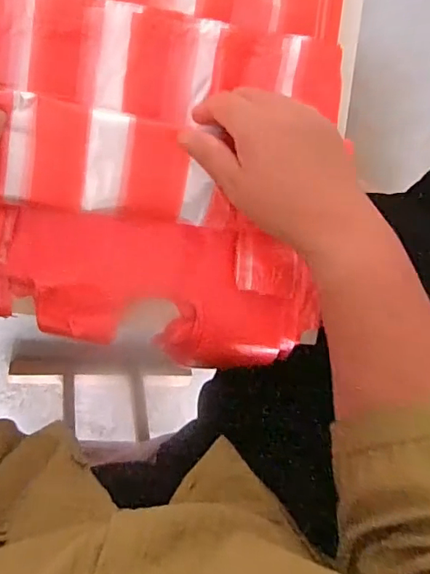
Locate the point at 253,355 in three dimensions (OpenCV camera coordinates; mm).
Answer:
(28, 54, 441)

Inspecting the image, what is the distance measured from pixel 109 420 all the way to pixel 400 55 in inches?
36.88

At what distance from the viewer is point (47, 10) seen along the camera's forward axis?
0.964 ft

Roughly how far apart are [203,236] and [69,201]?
0.392ft

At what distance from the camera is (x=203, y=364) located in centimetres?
44.2

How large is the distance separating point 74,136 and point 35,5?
10.2 cm

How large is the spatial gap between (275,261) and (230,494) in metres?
0.196

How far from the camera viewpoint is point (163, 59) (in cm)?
33.0

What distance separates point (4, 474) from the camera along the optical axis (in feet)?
1.316

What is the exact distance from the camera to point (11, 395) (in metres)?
0.786

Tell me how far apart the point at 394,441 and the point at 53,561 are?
219 millimetres

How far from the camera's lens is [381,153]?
954mm

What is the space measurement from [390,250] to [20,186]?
10.35 inches

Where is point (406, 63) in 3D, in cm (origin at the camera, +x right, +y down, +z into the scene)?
(38.7, -47.3, 95.5)

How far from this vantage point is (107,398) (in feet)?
2.933

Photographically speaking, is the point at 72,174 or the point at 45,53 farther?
the point at 72,174

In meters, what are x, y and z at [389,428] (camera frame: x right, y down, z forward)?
(0.102, 0.080, 0.331)

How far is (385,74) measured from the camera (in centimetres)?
95.7

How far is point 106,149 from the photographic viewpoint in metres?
0.320
